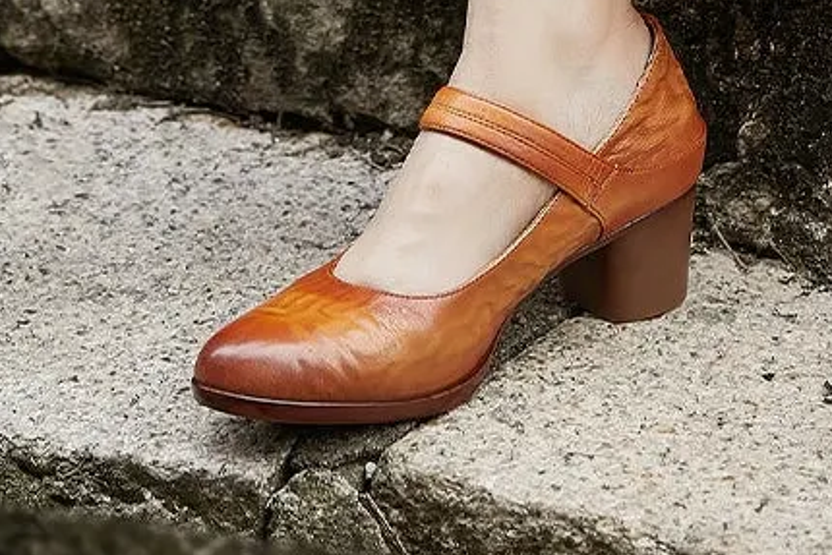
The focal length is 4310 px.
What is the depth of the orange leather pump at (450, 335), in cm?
160.5
